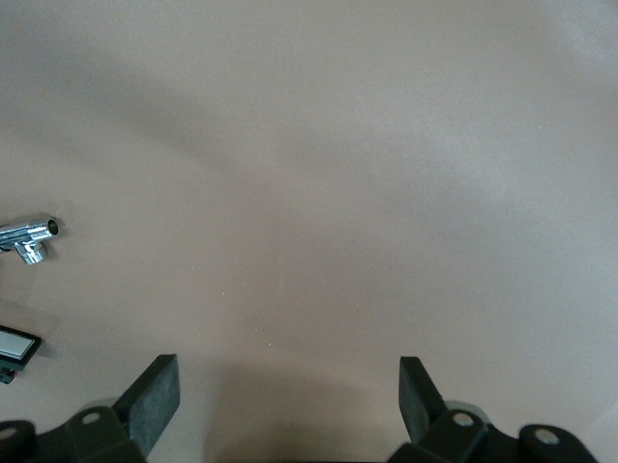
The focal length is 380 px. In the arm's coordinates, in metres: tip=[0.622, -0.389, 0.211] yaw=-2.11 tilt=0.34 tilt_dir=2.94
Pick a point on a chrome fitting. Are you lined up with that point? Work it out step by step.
Chrome fitting: at (29, 239)
Going straight down, the gripper lands at: (273, 212)
Offset right in the image ~ -0.217 m
Offset up in the image ~ -0.006 m
Image right, in the arm's axes = (cos(yaw), sin(yaw)) = (cos(-2.11), sin(-2.11)) = (-0.513, -0.858)
Image up, in the arm's axes = (-sin(yaw), cos(yaw)) = (0.858, -0.513)
Move = offset right * image right + offset up * image up = -0.217 * (-0.513, -0.858) + (-0.006) * (0.858, -0.513) = (0.106, 0.189) m
Target = tip + move = (0.622, -0.389) + (0.106, 0.189) = (0.728, -0.200) m
Distance to move = sqrt(0.106**2 + 0.189**2) = 0.217 m
Lined up (within 0.02 m)? 0.217 >= 0.02, so no
